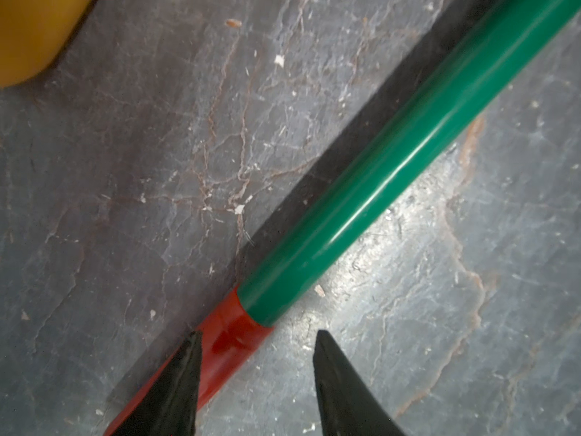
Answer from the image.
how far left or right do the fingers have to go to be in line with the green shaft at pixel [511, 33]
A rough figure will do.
Right: 90 millimeters.
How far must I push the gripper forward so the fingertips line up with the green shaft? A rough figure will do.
~41 millimeters.
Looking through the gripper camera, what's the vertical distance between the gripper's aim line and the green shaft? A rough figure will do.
Up: 102 millimeters.
